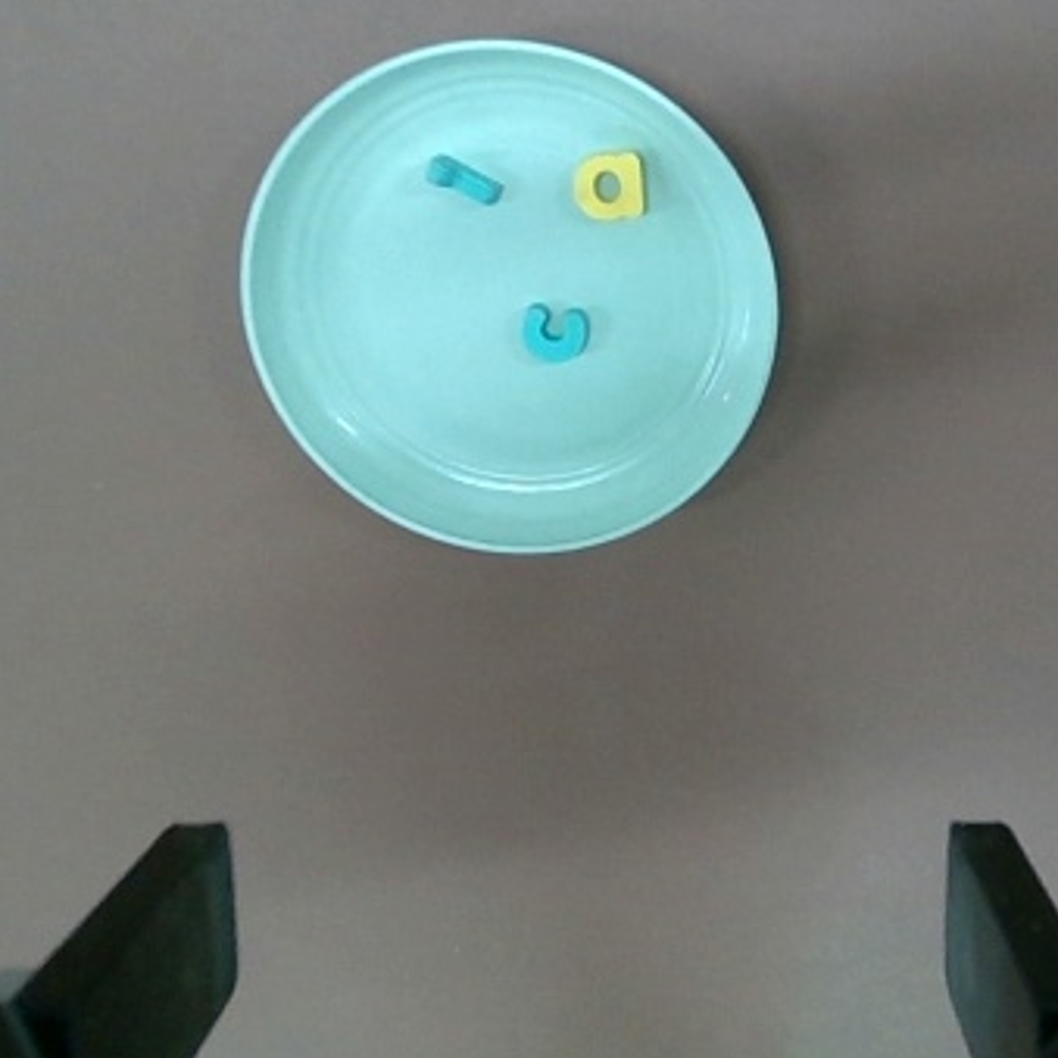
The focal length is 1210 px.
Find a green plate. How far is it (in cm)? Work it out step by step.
Location: (388, 285)
Opposite edges: (244, 296), (775, 296)
Span in the image = 775 - 244 = 531 px
True span ≈ 19.5 cm
Depth = focal length × true span / span in the image = 1210 × 19.5 / 531 = 44.4 cm
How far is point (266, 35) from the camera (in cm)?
43.5
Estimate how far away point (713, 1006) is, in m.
0.597
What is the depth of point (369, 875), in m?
0.572
